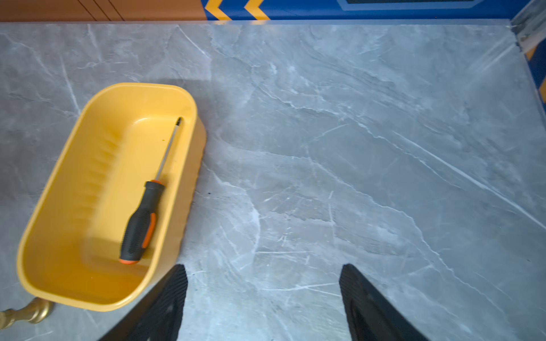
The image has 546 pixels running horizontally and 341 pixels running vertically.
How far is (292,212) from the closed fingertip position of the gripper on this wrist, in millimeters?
165

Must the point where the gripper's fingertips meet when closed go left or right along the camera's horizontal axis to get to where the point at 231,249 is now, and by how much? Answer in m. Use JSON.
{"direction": "left", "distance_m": 0.045}

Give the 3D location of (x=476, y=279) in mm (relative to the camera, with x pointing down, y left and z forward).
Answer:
(122, -239, 219)

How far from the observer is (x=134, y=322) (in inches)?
2.37

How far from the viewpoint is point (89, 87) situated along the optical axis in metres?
0.359

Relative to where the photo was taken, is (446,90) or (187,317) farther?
(446,90)

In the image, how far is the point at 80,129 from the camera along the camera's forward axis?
0.828 feet

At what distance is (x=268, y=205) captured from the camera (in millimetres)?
261

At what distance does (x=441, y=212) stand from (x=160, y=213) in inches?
14.69

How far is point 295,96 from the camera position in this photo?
31.1 centimetres

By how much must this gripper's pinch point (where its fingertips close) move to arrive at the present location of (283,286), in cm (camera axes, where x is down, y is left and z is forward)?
(8.6, -2.1, 13.7)

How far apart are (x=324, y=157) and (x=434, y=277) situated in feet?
0.600

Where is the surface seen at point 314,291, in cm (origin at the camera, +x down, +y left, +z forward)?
(14.0, -5.6, 22.8)

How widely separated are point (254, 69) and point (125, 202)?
0.284 meters

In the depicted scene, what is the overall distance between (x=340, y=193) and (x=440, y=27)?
0.327 m

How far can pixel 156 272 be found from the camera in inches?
7.74

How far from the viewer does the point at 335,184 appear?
0.866ft

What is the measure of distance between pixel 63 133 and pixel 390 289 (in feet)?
1.783

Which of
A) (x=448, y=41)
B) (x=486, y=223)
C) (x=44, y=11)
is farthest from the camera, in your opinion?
(x=44, y=11)

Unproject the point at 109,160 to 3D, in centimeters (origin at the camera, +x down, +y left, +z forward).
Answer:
(-0.8, 24.0, 29.0)

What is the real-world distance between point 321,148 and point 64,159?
0.335 metres

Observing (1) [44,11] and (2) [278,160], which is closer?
(2) [278,160]

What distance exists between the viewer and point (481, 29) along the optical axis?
31.6 centimetres

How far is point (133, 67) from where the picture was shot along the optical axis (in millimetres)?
363

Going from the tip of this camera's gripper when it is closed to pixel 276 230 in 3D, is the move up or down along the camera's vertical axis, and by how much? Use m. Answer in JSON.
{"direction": "down", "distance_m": 0.028}

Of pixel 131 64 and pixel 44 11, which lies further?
pixel 44 11

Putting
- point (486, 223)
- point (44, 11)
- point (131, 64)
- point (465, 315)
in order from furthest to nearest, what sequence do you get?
point (44, 11) → point (131, 64) → point (486, 223) → point (465, 315)
